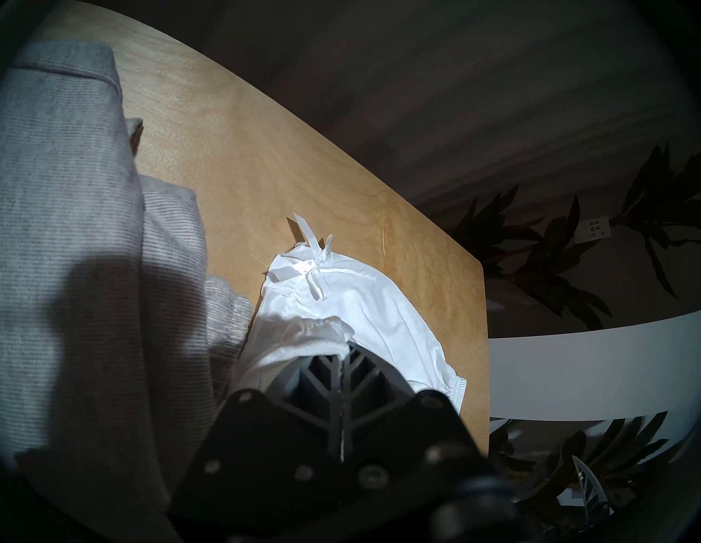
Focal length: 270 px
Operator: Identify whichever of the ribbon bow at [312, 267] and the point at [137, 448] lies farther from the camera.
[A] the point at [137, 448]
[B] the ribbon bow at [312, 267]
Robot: B
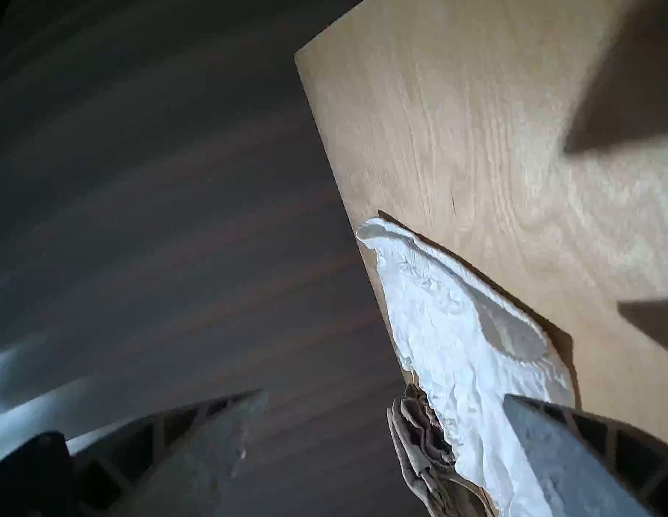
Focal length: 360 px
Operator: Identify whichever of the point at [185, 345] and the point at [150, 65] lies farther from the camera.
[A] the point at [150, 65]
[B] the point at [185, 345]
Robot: B
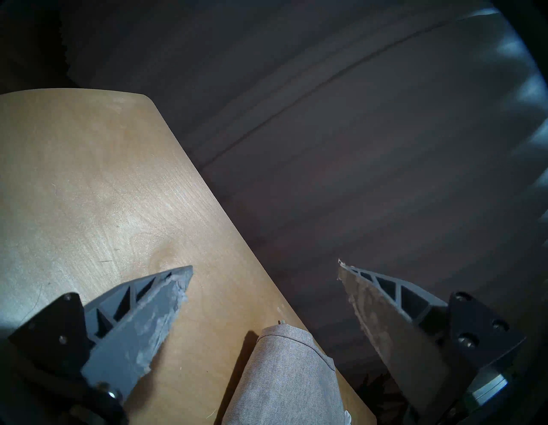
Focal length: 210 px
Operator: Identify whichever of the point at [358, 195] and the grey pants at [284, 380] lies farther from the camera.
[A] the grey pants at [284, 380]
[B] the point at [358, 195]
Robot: B
